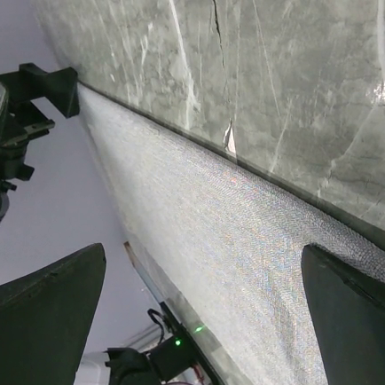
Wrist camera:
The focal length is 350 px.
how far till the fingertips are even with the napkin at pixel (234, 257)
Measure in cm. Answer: 4.4 cm
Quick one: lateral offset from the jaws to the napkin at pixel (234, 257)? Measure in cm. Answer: 1.9 cm right
